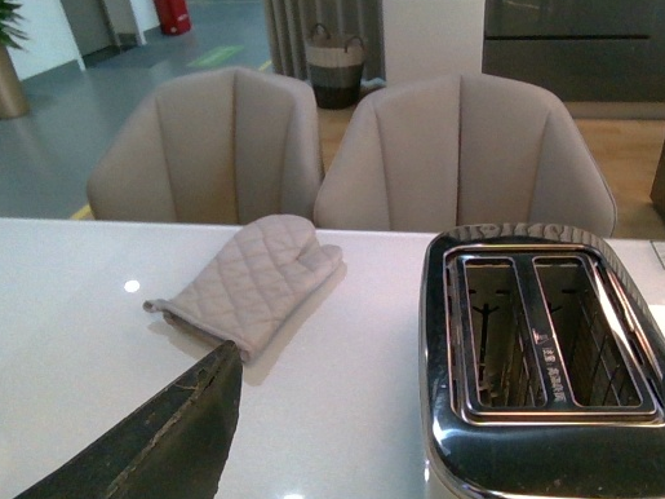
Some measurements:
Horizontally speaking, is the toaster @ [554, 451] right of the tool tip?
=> Yep.
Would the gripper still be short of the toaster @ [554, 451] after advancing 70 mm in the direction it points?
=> Yep.
